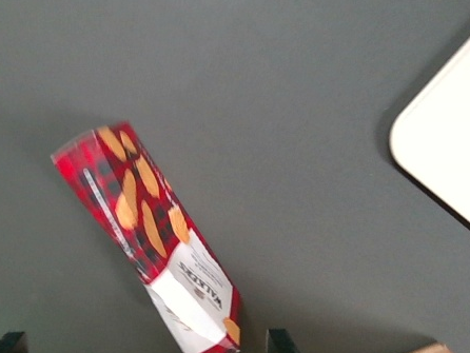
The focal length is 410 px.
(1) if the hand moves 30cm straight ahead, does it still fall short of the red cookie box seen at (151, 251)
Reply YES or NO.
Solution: NO.
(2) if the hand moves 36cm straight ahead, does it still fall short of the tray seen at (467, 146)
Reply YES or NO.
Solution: NO.
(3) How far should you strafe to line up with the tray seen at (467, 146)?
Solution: Estimate: 0.273m to the right.
